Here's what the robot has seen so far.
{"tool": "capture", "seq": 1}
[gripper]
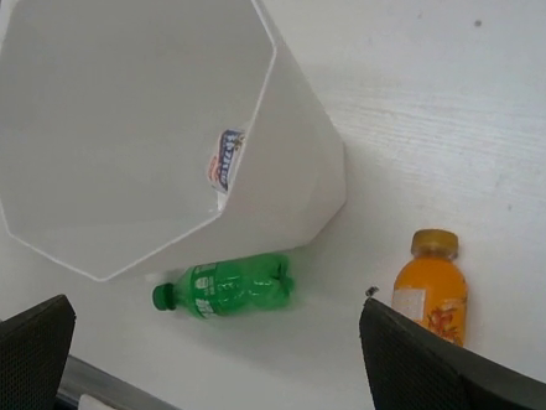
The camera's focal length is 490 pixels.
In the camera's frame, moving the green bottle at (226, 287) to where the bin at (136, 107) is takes 7.5 cm left, 16.1 cm up and 8.6 cm back.
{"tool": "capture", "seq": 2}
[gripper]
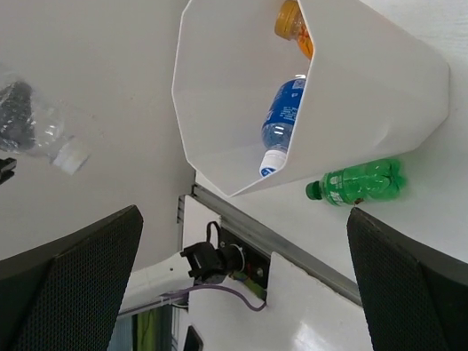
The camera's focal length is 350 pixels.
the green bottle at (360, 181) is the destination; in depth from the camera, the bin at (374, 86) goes farther
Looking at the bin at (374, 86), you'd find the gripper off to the left in this shot.
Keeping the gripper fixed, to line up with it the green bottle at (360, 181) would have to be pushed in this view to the left.
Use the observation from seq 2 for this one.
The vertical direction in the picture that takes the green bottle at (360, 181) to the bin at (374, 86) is up.
